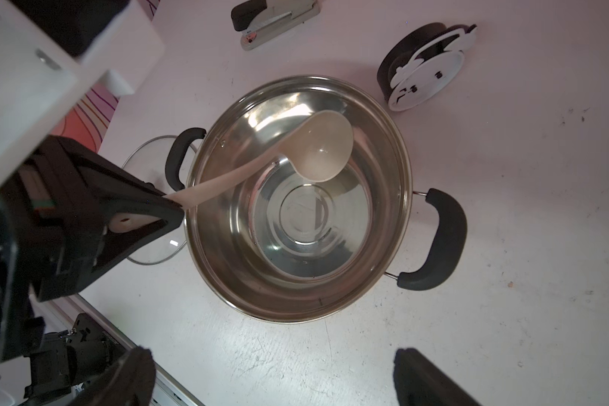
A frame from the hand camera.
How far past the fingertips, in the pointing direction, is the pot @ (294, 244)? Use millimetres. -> approx. 270 millimetres
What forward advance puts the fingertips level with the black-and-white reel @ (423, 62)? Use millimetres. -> approx. 257 millimetres
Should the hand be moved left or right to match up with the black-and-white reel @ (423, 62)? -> right
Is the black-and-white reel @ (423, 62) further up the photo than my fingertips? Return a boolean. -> true
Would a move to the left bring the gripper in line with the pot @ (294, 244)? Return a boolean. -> false
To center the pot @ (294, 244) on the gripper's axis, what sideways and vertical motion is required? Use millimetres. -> right 22 millimetres, down 118 millimetres
